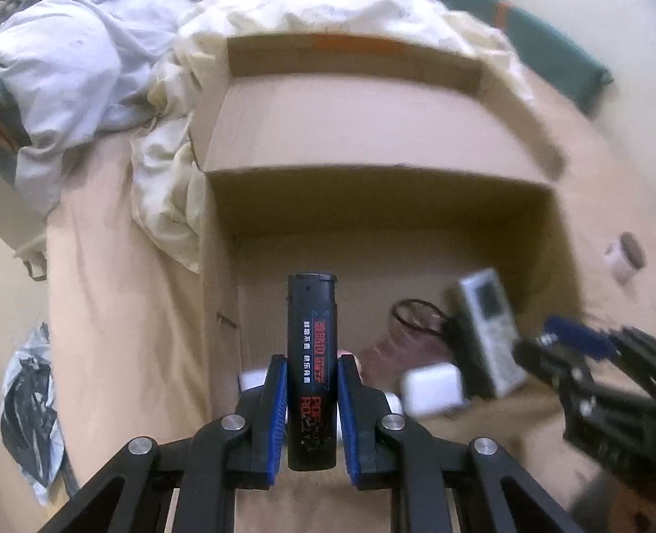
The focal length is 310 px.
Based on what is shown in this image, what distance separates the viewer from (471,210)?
0.843 ft

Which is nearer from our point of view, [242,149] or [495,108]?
[242,149]

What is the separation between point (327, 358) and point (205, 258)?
93 millimetres

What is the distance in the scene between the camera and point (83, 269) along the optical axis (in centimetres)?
25.7

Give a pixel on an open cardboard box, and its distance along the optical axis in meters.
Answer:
[365, 203], 0.233 meters

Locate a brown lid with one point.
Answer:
[629,251]

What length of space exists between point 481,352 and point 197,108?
0.301 metres

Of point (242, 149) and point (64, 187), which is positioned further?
point (64, 187)

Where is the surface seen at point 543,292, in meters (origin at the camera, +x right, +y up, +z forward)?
(0.201, -0.021, 0.236)

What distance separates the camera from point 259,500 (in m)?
0.187

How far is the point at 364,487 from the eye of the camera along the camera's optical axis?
0.061 m

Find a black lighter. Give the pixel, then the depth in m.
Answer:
(312, 343), 0.110 m

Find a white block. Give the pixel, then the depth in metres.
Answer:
[430, 388], 0.235 metres

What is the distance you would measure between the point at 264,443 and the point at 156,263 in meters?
0.259

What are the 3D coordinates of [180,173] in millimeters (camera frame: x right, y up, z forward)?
(-134, 87, 251)

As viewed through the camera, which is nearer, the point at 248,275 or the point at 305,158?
the point at 305,158

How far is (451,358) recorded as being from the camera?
252 mm

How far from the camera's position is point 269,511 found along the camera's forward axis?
183mm

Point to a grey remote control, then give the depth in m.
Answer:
(485, 328), 0.255 m

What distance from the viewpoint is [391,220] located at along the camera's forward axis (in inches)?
10.57

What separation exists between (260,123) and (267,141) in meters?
0.030

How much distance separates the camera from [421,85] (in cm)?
28.7
